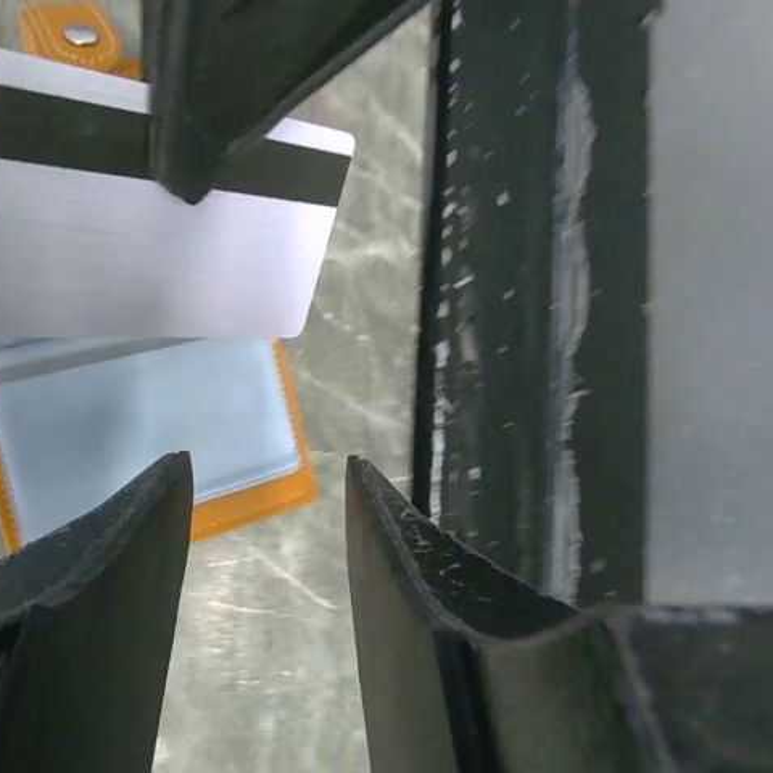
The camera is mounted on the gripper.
Question for the scene: gripper goes 1.4 cm ahead in its facing direction — is the credit card at (100, 258) still beyond it?
A) No
B) Yes
B)
how much to nudge the hand left or right for the credit card at (100, 258)
A) 3.4 cm to the right
B) 3.4 cm to the left
B)
